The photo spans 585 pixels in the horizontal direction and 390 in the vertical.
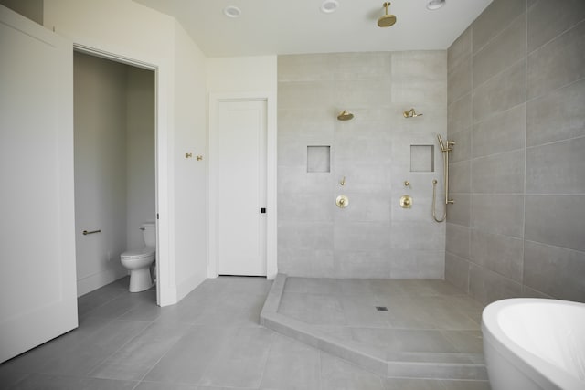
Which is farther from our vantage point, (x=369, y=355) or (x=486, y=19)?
(x=486, y=19)

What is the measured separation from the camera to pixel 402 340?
161 centimetres

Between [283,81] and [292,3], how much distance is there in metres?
0.84

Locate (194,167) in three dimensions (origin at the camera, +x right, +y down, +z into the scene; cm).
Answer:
(-109, -30, 260)

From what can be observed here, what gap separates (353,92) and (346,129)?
1.41 feet

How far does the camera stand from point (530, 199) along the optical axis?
168 centimetres

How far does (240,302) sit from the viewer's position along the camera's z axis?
2246mm

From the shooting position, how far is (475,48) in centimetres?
220

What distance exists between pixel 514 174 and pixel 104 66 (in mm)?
4173

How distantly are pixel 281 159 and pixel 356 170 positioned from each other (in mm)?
888

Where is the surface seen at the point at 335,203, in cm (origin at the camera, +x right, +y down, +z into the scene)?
(51, 10, 276)

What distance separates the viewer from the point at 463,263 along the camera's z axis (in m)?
2.38

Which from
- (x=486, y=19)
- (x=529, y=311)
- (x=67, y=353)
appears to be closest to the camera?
(x=529, y=311)

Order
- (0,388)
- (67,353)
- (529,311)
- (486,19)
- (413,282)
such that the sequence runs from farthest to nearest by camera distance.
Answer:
(413,282)
(486,19)
(67,353)
(0,388)
(529,311)

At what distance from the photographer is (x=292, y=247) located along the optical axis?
281 centimetres

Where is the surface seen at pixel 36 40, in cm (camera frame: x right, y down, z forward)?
(-172, -104, 158)

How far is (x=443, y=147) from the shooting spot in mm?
2621

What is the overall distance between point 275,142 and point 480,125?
6.64 ft

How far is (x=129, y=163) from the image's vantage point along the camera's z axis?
2986 mm

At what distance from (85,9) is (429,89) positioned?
329 centimetres

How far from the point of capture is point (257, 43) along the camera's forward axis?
2.57m
